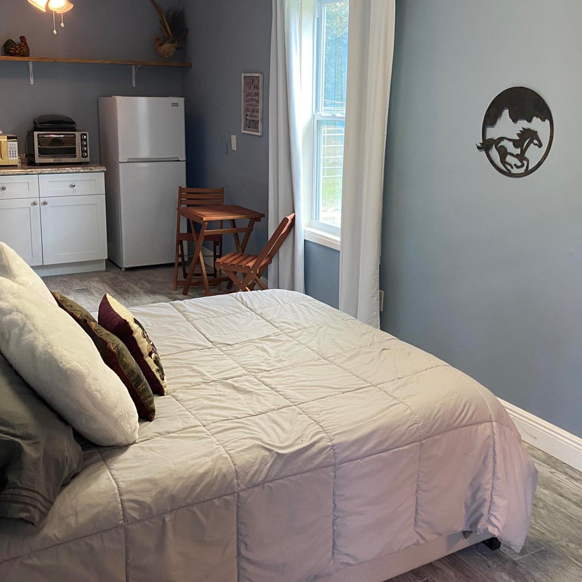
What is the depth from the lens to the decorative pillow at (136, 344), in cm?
227.5
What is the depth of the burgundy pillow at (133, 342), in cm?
227.5
